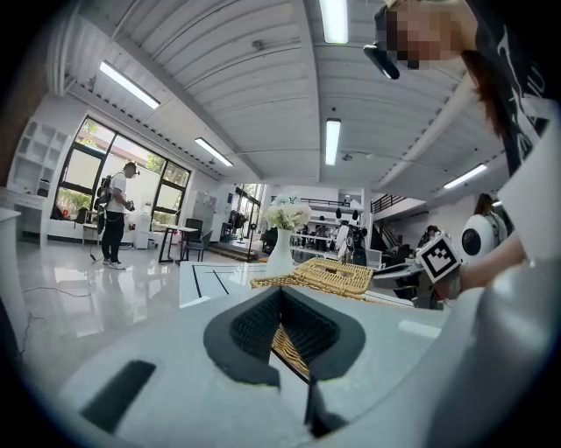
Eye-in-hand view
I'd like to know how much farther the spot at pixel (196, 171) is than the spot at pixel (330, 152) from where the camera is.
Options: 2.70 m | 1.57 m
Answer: 1.57 m
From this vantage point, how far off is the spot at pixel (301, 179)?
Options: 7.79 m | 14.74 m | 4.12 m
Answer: 4.12 m
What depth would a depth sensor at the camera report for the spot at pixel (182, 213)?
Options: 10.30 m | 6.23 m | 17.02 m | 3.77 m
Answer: 3.77 m
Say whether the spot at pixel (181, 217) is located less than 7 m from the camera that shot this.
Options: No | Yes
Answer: Yes
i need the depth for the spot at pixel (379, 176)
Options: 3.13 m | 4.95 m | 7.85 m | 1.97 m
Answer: 3.13 m
